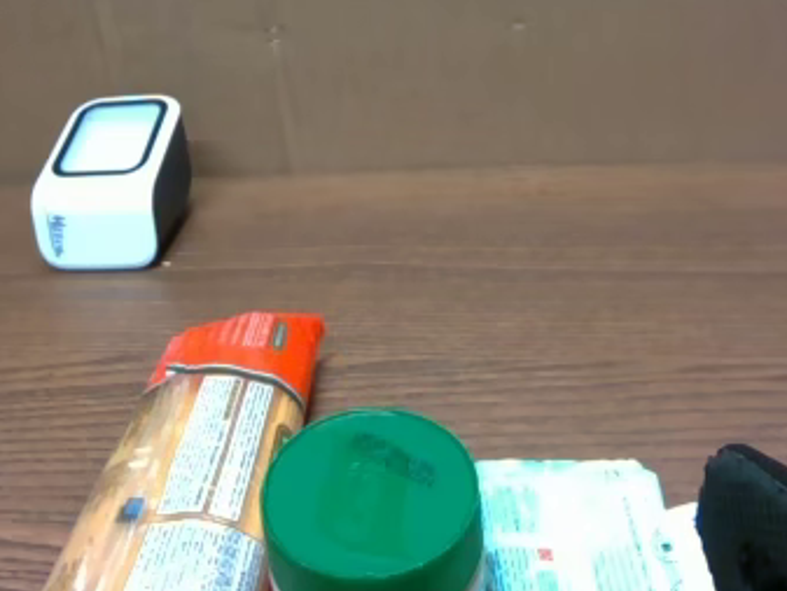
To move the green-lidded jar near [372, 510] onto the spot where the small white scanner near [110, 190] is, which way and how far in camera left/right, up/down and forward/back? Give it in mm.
Left: 164 millimeters, then up: 95 millimeters, then forward: 295 millimeters.
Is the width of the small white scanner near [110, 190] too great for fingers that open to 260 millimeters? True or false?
False.
